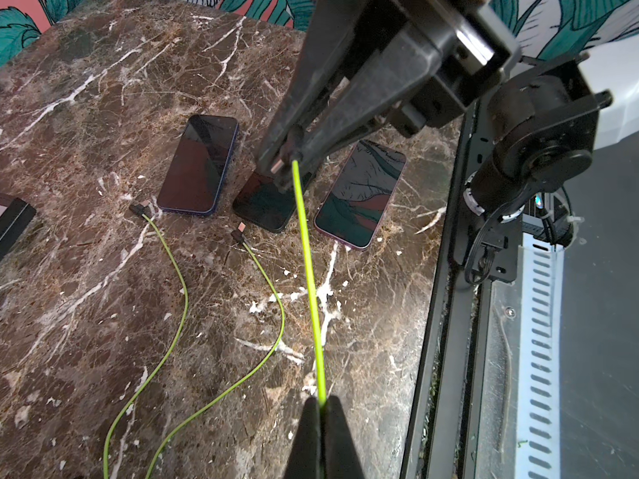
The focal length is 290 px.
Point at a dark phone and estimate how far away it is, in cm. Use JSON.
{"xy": [189, 195], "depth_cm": 35.2}
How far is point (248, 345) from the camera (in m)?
0.287
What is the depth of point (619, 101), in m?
0.213
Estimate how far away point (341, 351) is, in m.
0.287
